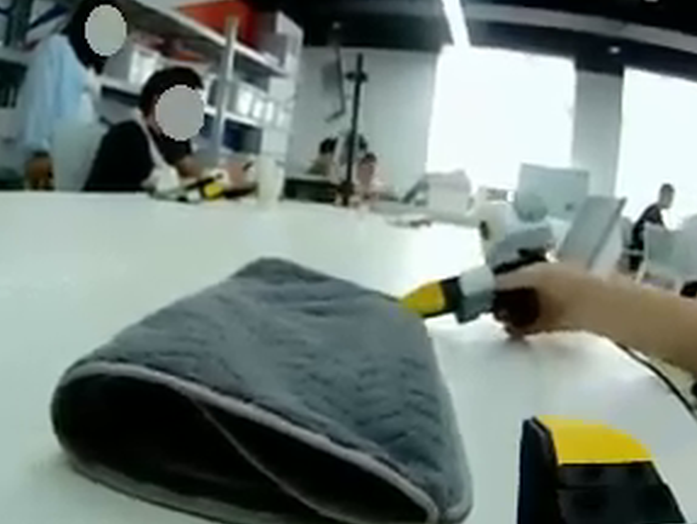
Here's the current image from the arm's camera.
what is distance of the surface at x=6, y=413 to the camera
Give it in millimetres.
200 millimetres
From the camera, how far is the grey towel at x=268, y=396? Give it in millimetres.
174 millimetres
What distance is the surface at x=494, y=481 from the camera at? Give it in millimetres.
240 millimetres
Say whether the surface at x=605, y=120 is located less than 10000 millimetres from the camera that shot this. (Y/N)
Y
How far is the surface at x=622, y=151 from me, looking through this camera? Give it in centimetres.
536.8 centimetres
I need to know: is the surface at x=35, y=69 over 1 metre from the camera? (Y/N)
Y
